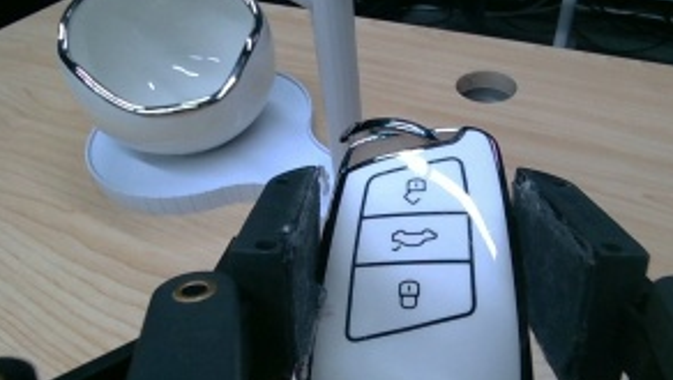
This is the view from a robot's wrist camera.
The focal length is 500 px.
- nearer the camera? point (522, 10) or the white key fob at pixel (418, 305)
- the white key fob at pixel (418, 305)
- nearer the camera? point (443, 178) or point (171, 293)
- point (171, 293)
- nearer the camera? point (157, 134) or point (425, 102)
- point (157, 134)
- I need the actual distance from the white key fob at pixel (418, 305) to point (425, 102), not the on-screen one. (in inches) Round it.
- 13in
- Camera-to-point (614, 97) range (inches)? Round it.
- 15in
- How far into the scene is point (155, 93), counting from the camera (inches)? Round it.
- 15in
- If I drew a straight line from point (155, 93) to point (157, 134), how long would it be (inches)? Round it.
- 3in
